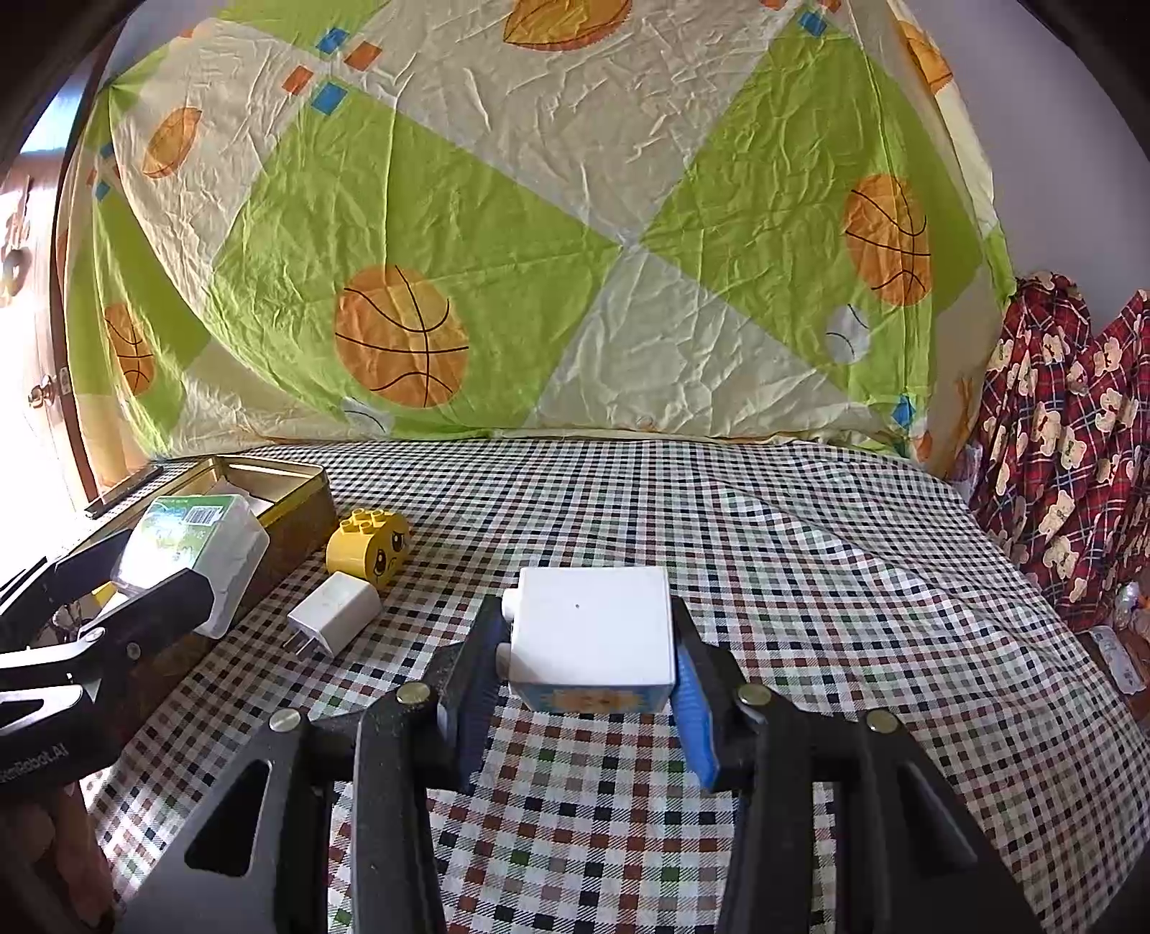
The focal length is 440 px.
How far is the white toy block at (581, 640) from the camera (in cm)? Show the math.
Actual size ~ 3.7 cm
Edges: (510, 640), (674, 640)
Size in pixels = 674 - 510 = 164 px
Distance = focal length * actual size / size in pixels = 440 * 3.7 / 164 = 9.9 cm
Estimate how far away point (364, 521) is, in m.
0.255
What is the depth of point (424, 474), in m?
0.415
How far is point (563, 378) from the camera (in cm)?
43.7
